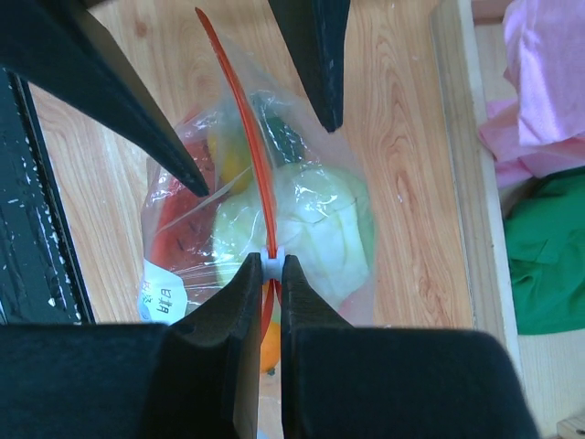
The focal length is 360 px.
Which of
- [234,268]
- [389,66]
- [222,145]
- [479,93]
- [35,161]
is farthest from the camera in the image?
[389,66]

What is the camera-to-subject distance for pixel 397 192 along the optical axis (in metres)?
0.413

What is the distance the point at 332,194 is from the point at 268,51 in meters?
0.278

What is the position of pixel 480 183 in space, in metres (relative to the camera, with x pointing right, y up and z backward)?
(0.206, 0.036, -0.382)

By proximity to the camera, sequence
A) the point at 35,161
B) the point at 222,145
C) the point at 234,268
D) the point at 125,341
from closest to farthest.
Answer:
the point at 125,341 < the point at 234,268 < the point at 222,145 < the point at 35,161

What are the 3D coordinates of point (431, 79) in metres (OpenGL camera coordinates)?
(0.168, 0.163, -0.418)

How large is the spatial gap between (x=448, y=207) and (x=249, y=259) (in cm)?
35.6

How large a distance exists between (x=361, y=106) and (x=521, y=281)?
26.2cm

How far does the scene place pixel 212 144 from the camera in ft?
0.625

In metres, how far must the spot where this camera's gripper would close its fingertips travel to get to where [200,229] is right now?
0.043

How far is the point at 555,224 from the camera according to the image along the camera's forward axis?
380 millimetres

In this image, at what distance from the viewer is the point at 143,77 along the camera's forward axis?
359 millimetres

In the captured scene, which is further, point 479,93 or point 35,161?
point 479,93

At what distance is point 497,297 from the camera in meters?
0.386

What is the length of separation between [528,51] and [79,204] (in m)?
0.389

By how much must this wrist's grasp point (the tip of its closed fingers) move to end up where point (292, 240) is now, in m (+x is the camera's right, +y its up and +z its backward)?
(0.007, 0.009, -0.006)

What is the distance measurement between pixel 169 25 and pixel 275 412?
429 mm

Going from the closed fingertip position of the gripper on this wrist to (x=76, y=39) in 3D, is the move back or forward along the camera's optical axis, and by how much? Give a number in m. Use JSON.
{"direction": "back", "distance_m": 0.068}

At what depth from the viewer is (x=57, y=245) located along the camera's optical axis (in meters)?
0.349

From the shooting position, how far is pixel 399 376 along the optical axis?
30 millimetres

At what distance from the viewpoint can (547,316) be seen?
1.399ft

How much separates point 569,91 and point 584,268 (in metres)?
0.326

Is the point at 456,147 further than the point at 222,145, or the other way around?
the point at 456,147

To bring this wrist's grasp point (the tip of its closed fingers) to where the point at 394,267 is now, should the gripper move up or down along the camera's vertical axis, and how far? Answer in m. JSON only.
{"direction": "down", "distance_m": 0.039}

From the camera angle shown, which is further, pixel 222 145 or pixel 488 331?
pixel 488 331

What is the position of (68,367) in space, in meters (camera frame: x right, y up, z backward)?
(-0.019, -0.013, -0.031)

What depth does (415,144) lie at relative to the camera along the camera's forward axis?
1.365ft
